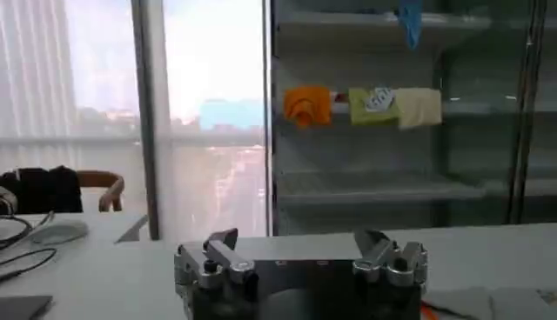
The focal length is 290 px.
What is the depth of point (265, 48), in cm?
147.3
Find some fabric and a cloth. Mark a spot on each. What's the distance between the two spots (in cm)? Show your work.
Fabric: at (374, 108), depth ≈ 113.0 cm
Cloth: at (306, 99), depth ≈ 109.8 cm
Offset in the image plane ≈ 27.2 cm
Depth offset = 113.0 - 109.8 = 3.2 cm
Distance = √(offset in the image plane² + depth offset²) = √(27.2² + 3.2²) = 27.4 cm
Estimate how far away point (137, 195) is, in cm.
172.8
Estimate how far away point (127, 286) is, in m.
0.44
